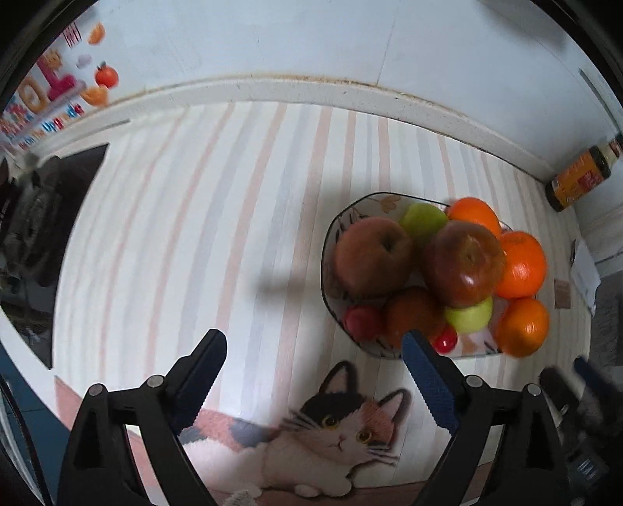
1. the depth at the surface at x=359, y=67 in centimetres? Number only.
22.5
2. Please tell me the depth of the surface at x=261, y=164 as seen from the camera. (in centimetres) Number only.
25.5
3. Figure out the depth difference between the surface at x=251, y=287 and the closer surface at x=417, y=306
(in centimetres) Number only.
5.8
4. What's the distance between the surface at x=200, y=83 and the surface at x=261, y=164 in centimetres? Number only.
18.6
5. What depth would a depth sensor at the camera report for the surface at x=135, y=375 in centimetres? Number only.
18.6
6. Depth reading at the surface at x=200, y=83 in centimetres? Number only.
24.8
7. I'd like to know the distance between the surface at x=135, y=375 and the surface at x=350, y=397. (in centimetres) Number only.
22.8
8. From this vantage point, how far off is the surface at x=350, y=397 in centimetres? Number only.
19.5
